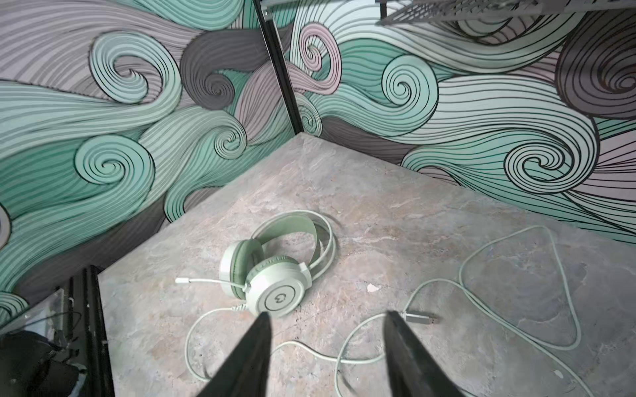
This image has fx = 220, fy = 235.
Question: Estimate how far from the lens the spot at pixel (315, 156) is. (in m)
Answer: Somewhere near 0.736 metres.

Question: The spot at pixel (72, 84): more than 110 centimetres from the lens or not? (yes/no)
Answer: No

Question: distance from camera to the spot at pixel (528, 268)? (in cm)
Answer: The camera is 37.0 centimetres from the spot at pixel (528, 268).

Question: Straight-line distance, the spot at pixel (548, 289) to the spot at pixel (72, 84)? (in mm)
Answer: Around 958 millimetres.

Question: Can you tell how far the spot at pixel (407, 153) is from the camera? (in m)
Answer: It's 0.604 metres away.

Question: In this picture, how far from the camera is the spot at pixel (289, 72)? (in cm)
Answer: Somewhere near 77.0 centimetres.

